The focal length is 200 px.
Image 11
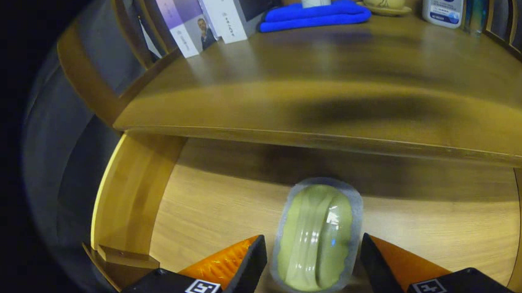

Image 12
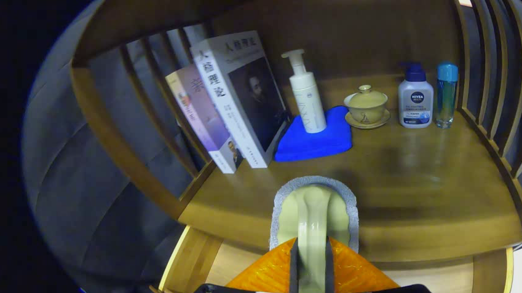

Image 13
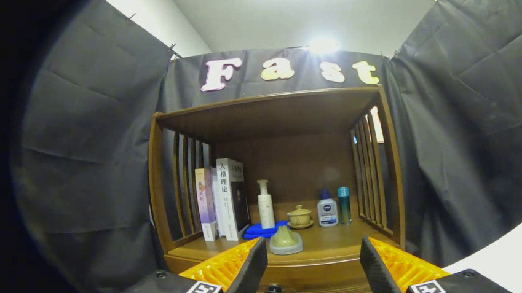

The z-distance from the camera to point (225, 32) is 249.4 cm.
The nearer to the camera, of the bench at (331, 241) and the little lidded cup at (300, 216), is the bench.
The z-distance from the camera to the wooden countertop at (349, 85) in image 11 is 11.3 cm.
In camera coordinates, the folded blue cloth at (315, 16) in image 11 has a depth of 19.0 cm.
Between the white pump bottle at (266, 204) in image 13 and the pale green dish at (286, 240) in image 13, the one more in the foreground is the pale green dish.
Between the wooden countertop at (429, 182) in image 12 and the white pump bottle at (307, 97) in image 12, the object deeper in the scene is the white pump bottle.
